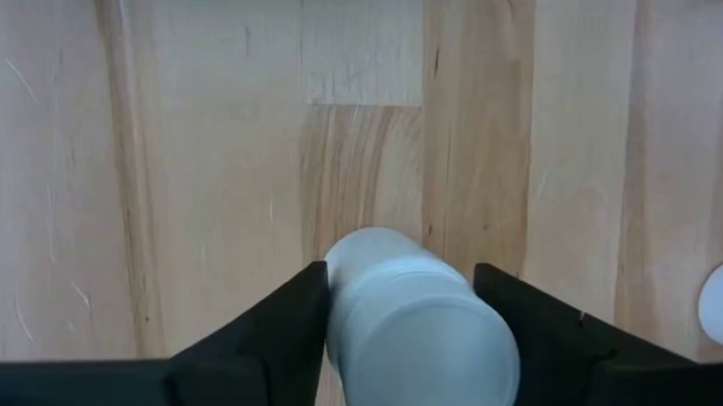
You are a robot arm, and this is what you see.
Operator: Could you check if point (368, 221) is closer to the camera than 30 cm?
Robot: Yes.
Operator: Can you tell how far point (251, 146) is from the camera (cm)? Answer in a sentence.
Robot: In camera coordinates, point (251, 146) has a depth of 14.3 cm.
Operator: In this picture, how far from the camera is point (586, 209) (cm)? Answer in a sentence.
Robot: The distance from the camera to point (586, 209) is 16.9 cm.
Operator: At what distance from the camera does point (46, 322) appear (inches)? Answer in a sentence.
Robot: From the viewpoint of this photo, point (46, 322) is 5.3 in away.
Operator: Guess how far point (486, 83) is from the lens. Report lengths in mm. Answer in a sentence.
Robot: From the lens, point (486, 83) is about 156 mm away.
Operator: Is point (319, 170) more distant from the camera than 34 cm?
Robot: No.
